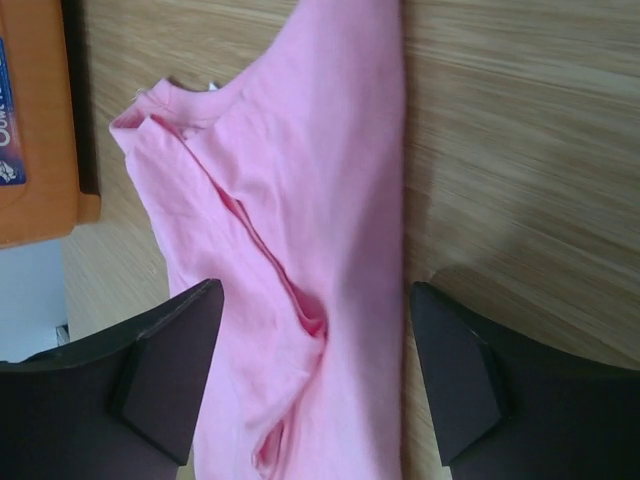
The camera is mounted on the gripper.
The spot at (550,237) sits 115 millimeters from the camera.
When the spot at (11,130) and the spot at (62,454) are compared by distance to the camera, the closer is the spot at (62,454).
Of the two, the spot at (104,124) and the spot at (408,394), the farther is the spot at (104,124).
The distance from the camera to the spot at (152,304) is 360 millimeters.
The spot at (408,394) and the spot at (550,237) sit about 88 millimeters from each other.
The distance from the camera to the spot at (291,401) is 193 millimeters.
